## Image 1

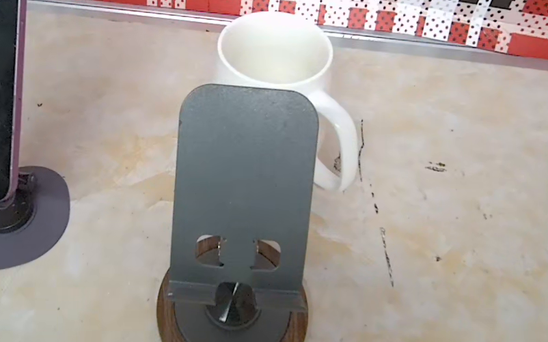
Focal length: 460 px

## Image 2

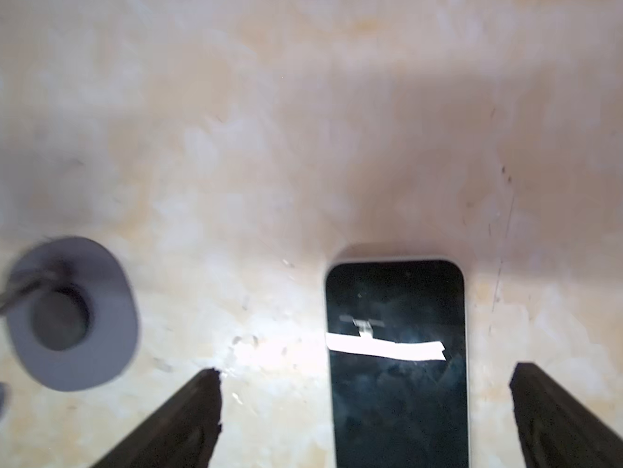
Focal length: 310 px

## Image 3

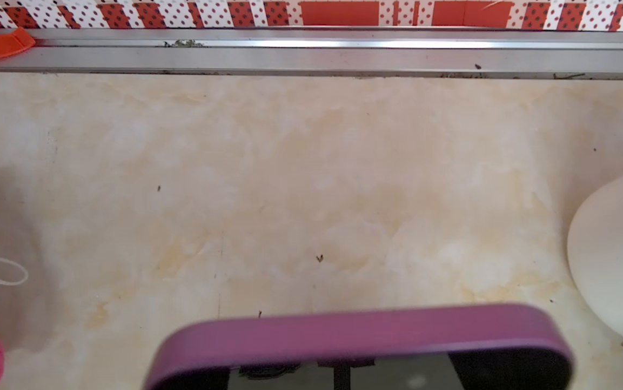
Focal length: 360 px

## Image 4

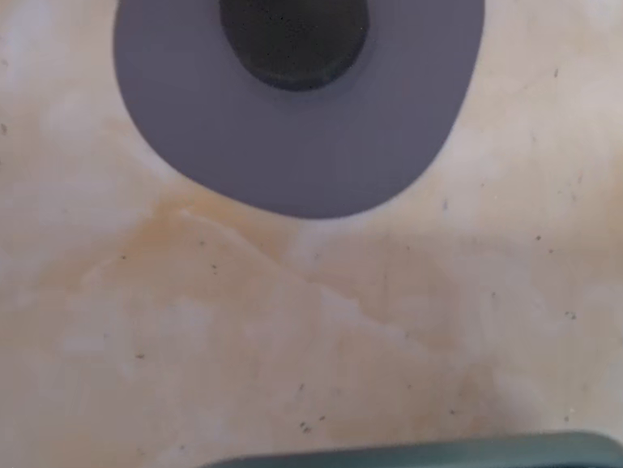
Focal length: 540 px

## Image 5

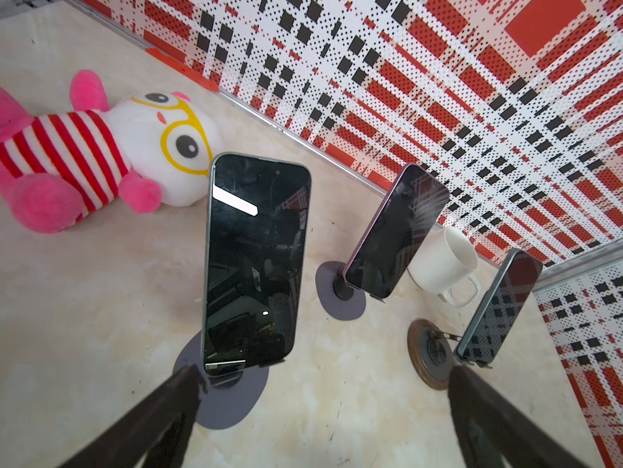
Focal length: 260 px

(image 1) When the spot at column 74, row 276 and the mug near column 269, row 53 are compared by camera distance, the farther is the mug near column 269, row 53.
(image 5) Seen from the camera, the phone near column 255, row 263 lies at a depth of 189 mm.
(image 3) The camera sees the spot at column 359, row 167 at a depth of 252 mm.
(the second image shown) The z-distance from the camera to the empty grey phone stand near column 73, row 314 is 203 mm.
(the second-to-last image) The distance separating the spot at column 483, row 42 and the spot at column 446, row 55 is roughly 9 mm.
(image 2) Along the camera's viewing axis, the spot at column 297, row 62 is 160 mm out.
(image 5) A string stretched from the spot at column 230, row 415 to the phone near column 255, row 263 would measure 146 mm.
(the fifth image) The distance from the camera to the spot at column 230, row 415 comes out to 241 mm.
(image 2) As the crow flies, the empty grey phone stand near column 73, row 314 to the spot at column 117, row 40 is 142 mm.
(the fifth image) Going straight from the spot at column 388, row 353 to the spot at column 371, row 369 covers 41 mm.
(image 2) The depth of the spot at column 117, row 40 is 184 mm.
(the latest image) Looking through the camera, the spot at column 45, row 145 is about 215 mm away.
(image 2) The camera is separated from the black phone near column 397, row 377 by 164 mm.
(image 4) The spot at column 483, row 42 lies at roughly 129 mm from the camera.
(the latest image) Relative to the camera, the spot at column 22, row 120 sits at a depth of 215 mm.
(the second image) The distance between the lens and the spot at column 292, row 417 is 186 mm.
